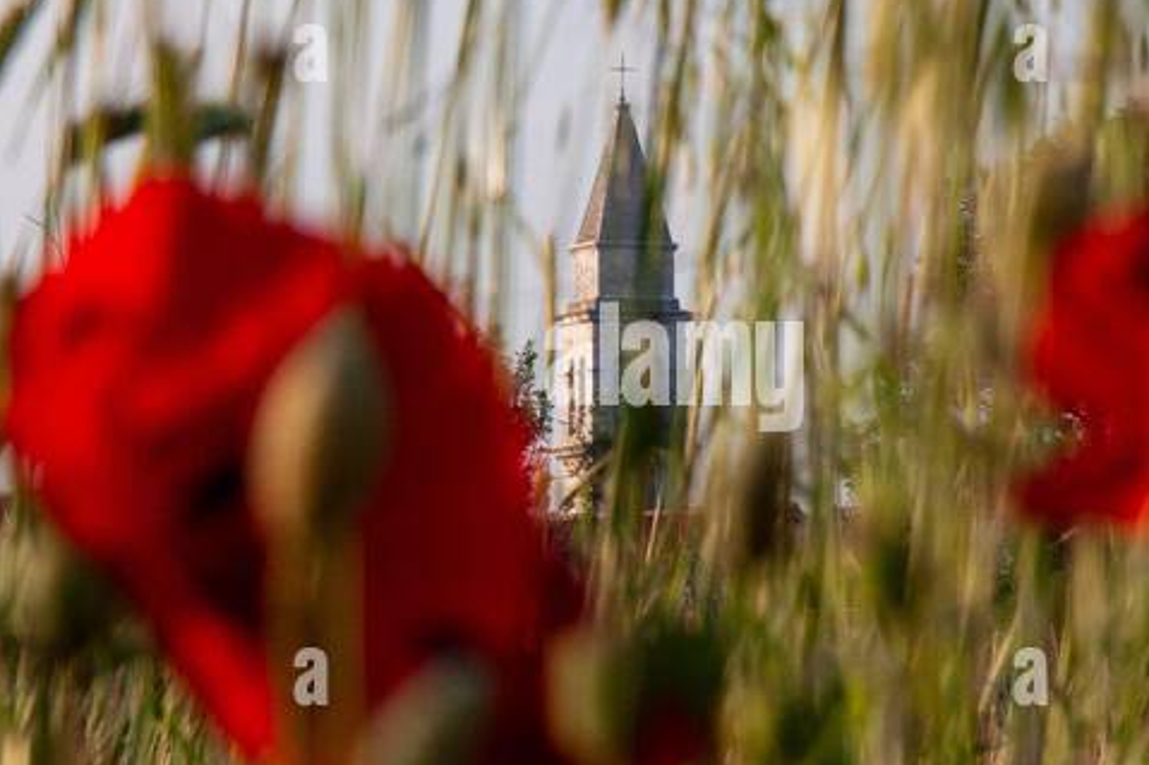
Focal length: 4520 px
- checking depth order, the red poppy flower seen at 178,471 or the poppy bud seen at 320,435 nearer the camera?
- The poppy bud.
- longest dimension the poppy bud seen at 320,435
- 20mm.
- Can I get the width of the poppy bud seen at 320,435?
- 12mm.
